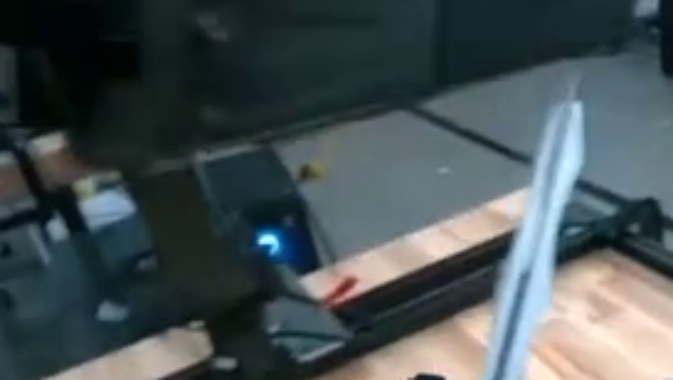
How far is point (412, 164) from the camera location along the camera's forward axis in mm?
3502

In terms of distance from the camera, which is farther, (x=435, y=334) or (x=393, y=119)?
(x=393, y=119)

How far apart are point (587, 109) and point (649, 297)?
3247 millimetres

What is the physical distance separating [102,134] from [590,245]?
71.0 centimetres

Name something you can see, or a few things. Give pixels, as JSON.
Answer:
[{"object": "thin metal utensil", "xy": [518, 314]}]

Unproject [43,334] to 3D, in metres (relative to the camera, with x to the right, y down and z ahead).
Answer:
(-0.850, 0.434, 2.525)

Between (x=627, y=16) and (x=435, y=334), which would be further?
(x=435, y=334)

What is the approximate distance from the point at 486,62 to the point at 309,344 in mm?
594

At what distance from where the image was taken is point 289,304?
724mm

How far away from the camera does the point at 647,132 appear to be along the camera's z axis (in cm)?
331.4

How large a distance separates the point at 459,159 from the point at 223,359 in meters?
2.811

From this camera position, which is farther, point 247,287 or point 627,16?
point 247,287

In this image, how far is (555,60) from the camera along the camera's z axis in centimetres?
13.0

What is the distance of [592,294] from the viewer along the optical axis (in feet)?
2.332

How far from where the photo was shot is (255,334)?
0.688 m

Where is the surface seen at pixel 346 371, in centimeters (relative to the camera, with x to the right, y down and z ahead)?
(0.9, 15.9, 70.3)

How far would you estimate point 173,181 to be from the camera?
1.906 ft

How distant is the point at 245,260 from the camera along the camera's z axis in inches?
24.93
